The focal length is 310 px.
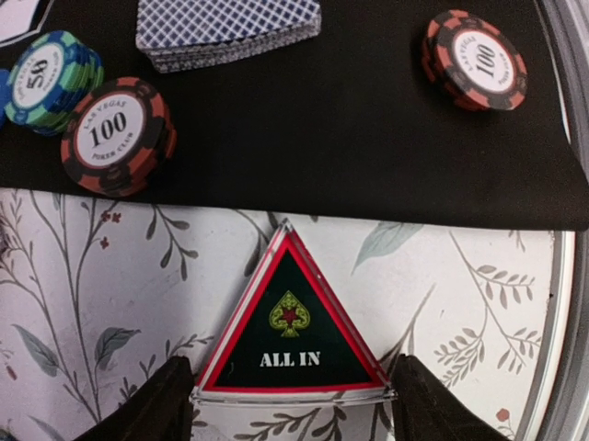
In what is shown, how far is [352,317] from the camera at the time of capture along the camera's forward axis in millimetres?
97

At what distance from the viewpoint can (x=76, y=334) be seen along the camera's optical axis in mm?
97

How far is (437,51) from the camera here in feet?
0.291

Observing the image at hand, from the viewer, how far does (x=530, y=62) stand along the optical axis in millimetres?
99

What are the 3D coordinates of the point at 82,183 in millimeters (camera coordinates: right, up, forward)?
(-65, 10, 82)

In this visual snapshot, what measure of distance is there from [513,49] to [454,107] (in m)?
0.039

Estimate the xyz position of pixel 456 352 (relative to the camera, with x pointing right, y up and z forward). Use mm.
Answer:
(59, -49, 95)

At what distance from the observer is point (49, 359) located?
9.6 centimetres

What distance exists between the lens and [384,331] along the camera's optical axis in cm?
9.6

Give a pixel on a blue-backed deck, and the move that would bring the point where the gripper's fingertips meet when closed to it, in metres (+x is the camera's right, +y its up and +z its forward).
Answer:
(230, 28), offset (-0.021, 0.114, -0.004)

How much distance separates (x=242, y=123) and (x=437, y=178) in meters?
0.066

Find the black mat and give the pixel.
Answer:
[350,138]

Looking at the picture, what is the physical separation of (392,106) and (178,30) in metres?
0.076

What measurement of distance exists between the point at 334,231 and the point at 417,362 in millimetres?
49

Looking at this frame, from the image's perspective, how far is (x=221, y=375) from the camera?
0.090 m

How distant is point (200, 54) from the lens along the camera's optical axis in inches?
3.69
